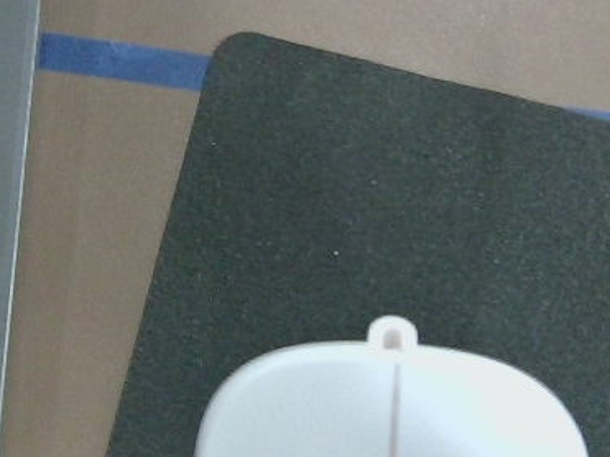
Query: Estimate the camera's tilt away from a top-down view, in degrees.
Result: 7
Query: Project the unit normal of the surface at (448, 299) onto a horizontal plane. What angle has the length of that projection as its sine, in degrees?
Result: 1
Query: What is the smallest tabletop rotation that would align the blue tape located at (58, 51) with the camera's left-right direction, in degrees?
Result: 7
